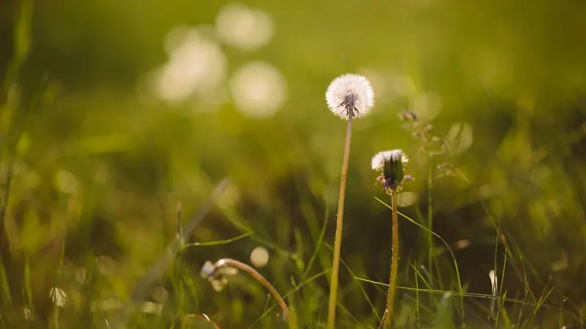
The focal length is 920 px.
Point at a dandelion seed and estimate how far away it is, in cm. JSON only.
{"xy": [350, 96], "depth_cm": 75.7}
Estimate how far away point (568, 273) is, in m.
0.898
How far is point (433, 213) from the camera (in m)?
1.010
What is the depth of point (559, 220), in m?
0.966
